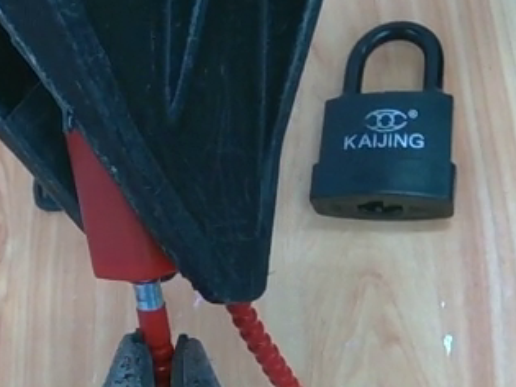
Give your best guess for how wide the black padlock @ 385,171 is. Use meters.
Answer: 0.050
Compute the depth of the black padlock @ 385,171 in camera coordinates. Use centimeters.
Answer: 28.1
